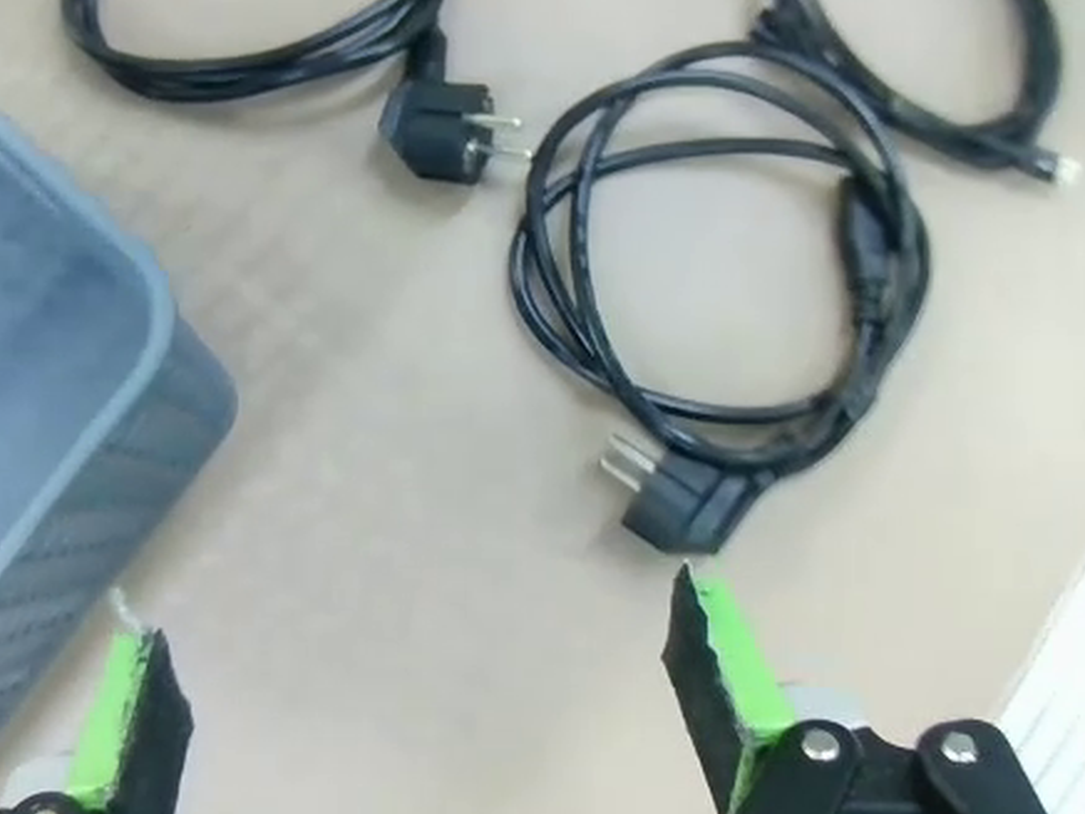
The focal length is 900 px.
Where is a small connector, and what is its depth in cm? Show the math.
Location: (688, 507)
Edge pixels: (667, 553), (690, 458)
Size in the image = √((690 - 667)² + (553 - 458)²) = 98 px
True size ≈ 3.2 cm
Depth = focal length · true size / size in the image = 900 · 3.2 / 98 = 29.4 cm
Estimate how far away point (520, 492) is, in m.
0.315
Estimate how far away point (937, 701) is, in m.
0.304
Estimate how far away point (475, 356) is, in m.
0.321
